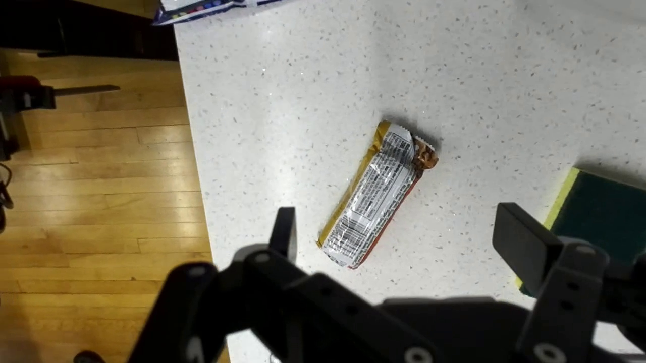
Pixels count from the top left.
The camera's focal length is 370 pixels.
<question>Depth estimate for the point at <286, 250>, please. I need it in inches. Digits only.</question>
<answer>5</answer>
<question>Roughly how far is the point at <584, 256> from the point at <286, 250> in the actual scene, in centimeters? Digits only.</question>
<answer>9</answer>
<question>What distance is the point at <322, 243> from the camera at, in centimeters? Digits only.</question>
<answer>31</answer>
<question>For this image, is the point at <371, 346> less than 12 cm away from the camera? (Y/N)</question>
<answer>Y</answer>
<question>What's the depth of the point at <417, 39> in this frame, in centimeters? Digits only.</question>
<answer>28</answer>
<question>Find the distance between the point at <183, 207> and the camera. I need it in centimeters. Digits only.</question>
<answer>135</answer>
